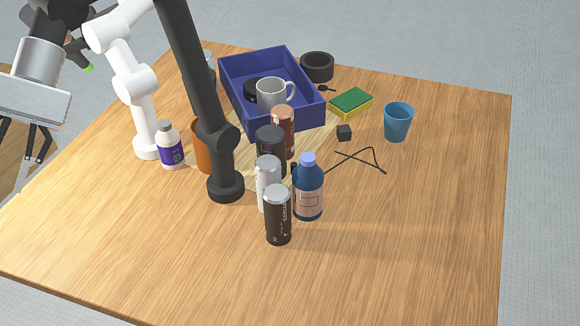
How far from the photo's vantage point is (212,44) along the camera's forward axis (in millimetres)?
1573

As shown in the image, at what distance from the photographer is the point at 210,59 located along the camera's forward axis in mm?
1285

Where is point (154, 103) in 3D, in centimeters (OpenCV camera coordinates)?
(-37.2, -16.3, 134.2)

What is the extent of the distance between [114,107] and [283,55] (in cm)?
49.6

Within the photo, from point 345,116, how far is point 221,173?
0.399 metres

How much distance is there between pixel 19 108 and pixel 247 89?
691 millimetres

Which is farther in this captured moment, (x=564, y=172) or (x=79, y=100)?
(x=79, y=100)

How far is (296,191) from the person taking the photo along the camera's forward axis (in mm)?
978

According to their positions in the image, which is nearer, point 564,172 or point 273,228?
point 273,228

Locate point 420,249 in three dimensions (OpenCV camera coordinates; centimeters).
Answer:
(25.9, 17.2, 97.1)

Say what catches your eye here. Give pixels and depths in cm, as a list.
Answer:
- cup [397, 126]: 116.1 cm
- cube [344, 132]: 119.3 cm
- sponge [350, 103]: 127.1 cm
- bottle [307, 189]: 96.0 cm

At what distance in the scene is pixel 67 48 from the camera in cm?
124.1

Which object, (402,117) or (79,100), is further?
(79,100)

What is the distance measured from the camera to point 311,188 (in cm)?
96.0

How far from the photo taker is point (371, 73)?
143.5 cm

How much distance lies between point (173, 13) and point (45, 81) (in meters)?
0.208

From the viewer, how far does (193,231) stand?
3.326 ft

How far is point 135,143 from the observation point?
3.831 feet
